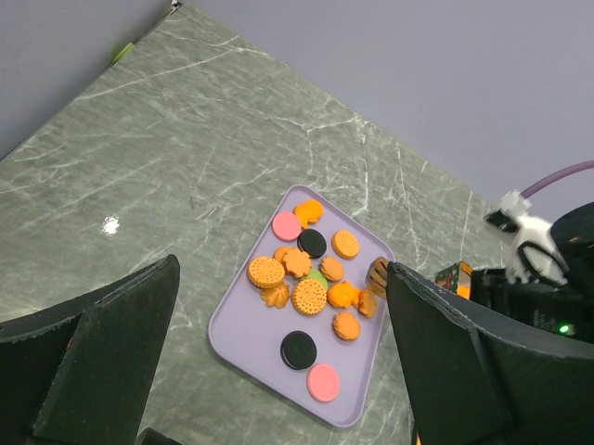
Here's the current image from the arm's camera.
To reach the black cookie near (310, 241), the hand has to go right.
Measured at the fingertips, my distance to the purple tray near (248, 331) is 31.1 cm.
Depth-wise, along the approach, the black cookie near (310, 241) lies in front of the fingers by 24.2 cm.
From the lens, the pink cookie near (285, 222) is about 53.7 cm away.
